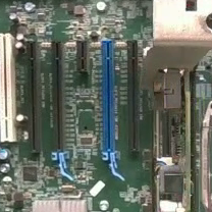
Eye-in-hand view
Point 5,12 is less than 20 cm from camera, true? no
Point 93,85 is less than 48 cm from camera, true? yes
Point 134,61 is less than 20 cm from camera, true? no
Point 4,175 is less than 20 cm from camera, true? no
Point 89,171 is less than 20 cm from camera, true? no
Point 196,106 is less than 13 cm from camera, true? no
